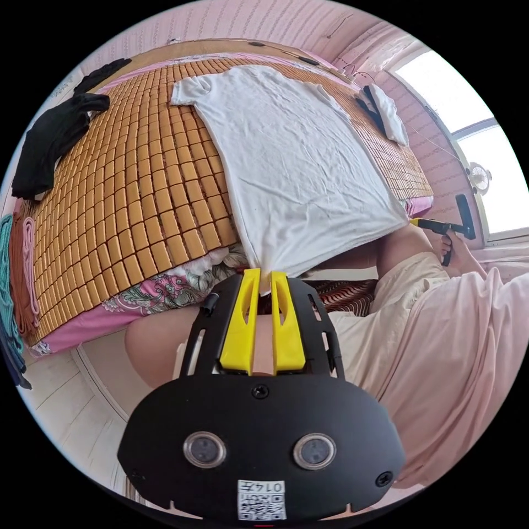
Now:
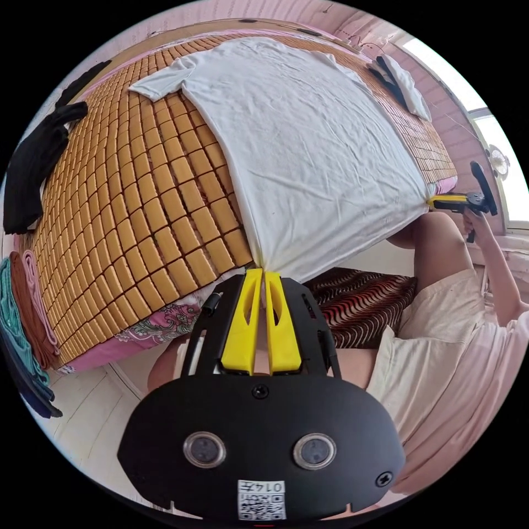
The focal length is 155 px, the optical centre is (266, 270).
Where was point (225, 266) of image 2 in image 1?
[213, 245]
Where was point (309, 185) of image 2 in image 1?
[284, 192]
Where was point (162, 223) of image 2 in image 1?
[167, 208]
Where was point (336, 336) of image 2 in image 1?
hidden
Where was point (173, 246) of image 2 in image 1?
[174, 225]
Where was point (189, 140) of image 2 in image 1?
[196, 150]
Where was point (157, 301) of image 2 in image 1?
[151, 268]
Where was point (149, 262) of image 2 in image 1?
[151, 235]
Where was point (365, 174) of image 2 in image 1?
[332, 188]
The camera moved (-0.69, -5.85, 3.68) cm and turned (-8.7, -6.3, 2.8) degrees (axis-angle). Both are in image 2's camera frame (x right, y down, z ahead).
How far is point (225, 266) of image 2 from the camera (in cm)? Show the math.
Same point in image 1: (213, 245)
Lens distortion: small
With the camera's turn undone = (213, 245) rotated by (8.7, 6.3, -2.8) degrees = (228, 224)
Disparity in y = 224 - 266 = -42 px
Pixels from centre = 224 - 270 = -46 px
Depth = (focal length * move down - pixels from centre * move ahead) / disparity = (155 * (-5.85) - (-46) * 3.68) / (-42) = (-906.75 - (-169.28)) / (-42) = -737.47 / (-42) = 17.6 cm
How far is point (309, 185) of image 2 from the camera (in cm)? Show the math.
Same point in image 1: (284, 192)
Lens distortion: too large to triangulate
Estimated depth ≈ 17.5 cm
